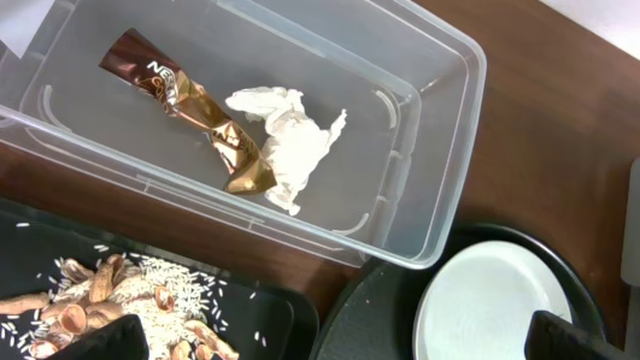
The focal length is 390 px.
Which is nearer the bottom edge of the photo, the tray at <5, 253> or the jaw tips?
the jaw tips
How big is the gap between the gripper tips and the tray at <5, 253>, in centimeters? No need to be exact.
29 cm
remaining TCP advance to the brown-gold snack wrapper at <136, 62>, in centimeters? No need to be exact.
22 cm
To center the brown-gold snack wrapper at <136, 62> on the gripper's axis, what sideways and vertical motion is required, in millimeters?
left by 143 mm, up by 36 mm
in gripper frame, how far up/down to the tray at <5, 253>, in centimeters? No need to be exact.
down by 8 cm
